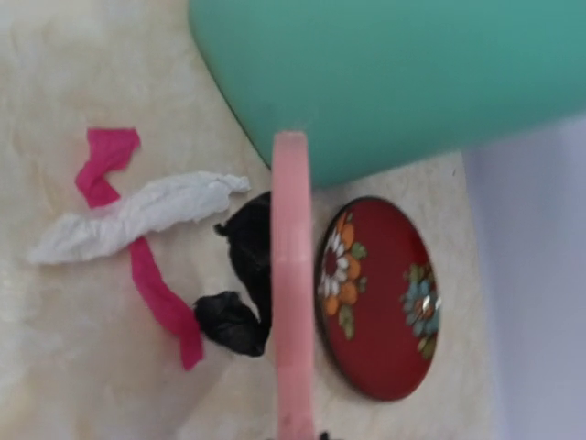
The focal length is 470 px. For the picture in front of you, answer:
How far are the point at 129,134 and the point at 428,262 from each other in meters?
0.283

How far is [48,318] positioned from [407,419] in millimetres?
303

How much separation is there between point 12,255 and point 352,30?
0.195 metres

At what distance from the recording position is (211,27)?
0.282 m

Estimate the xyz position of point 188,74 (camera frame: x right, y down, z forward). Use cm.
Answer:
(-6.5, -9.4, 29.2)

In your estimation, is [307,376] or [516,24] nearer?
[307,376]

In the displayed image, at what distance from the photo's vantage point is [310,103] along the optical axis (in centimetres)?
26.3

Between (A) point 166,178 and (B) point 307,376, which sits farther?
(A) point 166,178

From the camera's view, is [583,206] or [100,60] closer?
[100,60]

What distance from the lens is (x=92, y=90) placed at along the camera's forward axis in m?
0.243

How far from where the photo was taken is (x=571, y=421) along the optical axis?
452mm

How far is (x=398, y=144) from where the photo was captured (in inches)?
10.00

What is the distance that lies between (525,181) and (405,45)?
39.8 cm

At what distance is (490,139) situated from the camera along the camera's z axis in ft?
0.777

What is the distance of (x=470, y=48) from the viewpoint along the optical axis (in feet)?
0.631

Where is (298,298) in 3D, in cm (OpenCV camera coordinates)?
(0.2, 1.8, 11.0)

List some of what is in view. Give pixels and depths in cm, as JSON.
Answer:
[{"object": "pink brush", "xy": [291, 275], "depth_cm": 11.0}, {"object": "red plate", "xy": [385, 293], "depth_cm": 37.6}]

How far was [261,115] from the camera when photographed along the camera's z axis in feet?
0.958
